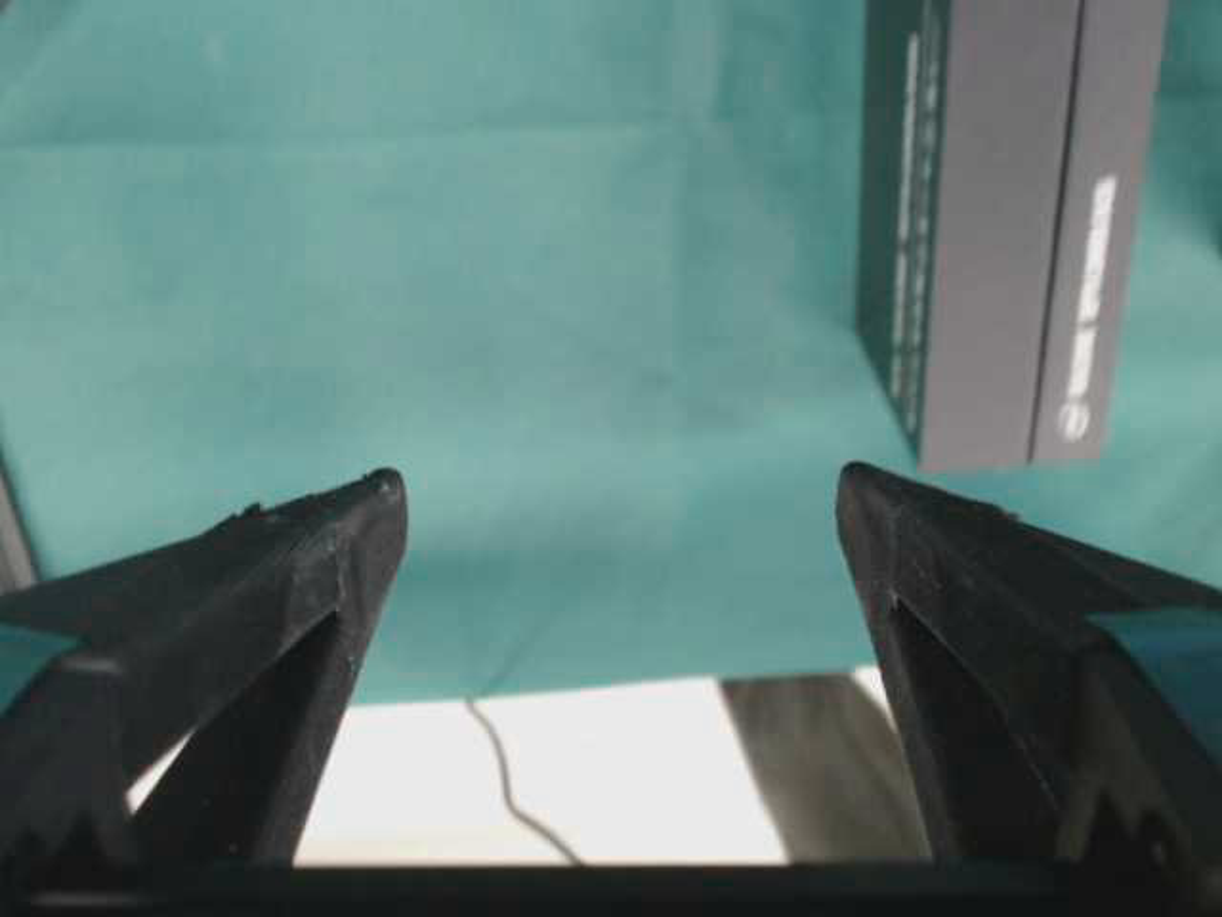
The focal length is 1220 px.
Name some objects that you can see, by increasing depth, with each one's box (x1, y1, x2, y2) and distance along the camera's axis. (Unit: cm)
- dark gray box: [857, 0, 1167, 470], 29.8 cm
- green cloth: [0, 0, 1222, 701], 40.5 cm

